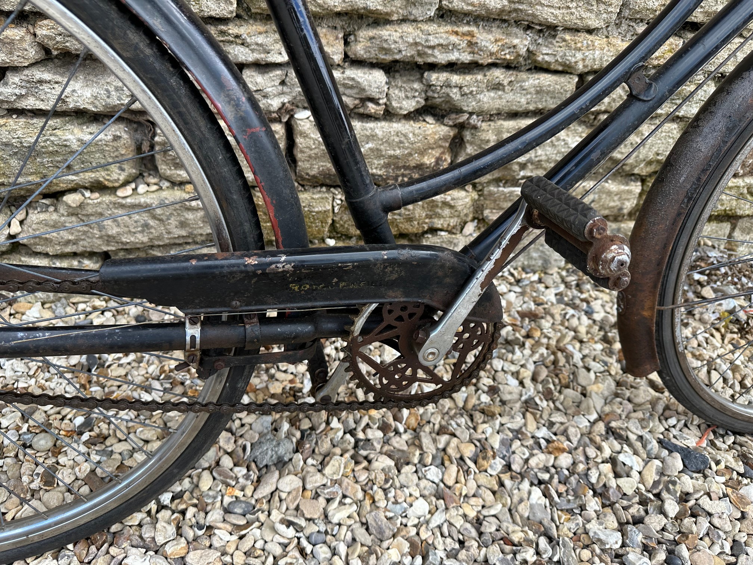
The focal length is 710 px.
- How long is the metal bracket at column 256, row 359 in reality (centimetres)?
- 10 cm
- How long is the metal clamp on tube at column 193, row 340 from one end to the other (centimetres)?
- 4 cm
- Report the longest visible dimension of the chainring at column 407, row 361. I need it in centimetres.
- 14 cm
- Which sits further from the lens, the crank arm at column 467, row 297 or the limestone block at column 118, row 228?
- the limestone block
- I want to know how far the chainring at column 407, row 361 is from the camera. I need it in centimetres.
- 67 cm
